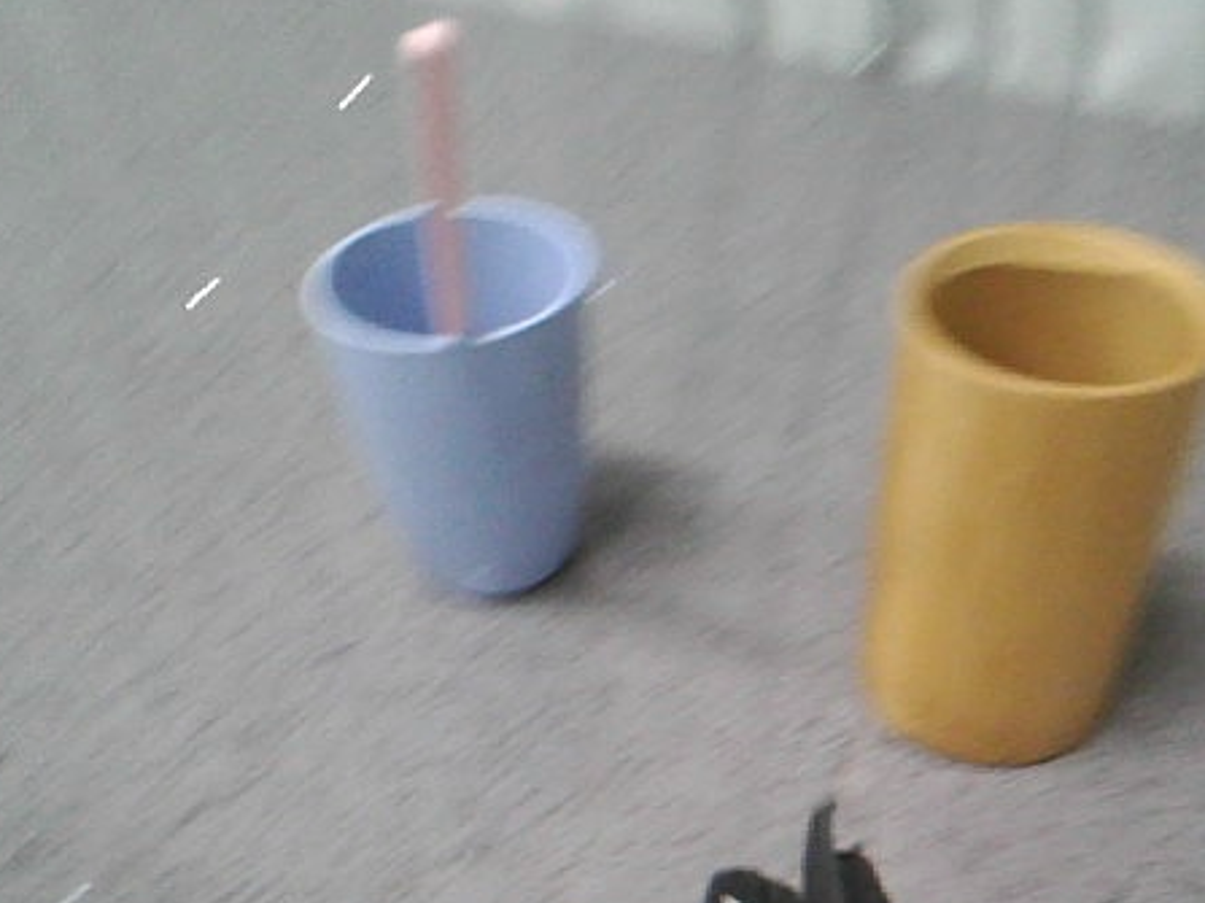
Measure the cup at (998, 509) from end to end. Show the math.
Real span ≈ 15.1 cm
Endpoints: (917, 742), (1097, 228)
Apparent span = √((1097 − 917)² + (742 − 228)²) = 545 px
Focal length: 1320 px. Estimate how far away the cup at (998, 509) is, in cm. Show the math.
Distance from the camera = focal length × real span / apparent span = 1320 × 15.1 / 545 = 36.6 cm
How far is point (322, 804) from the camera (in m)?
0.377
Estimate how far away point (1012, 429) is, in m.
0.311
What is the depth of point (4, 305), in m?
0.567
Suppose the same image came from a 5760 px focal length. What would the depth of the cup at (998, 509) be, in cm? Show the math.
Distance from the camera = focal length × real span / apparent span = 5760 × 15.1 / 545 = 159.6 cm
